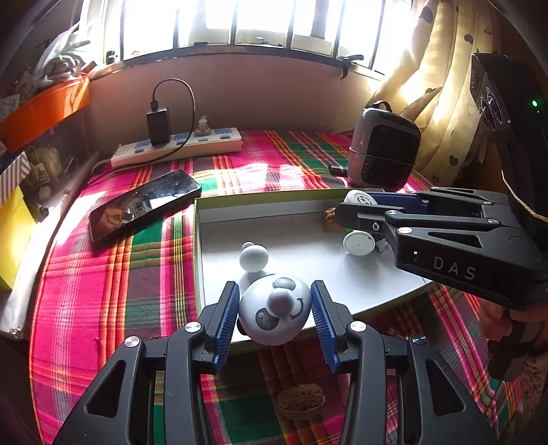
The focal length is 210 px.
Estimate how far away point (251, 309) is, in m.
0.106
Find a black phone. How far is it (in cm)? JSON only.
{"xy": [145, 203], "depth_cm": 23.0}
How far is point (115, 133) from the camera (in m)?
0.378
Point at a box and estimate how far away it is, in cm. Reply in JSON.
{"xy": [282, 221], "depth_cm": 24.0}
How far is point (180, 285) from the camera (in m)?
0.174
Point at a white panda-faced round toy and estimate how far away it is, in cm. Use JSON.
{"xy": [274, 306], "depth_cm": 10.0}
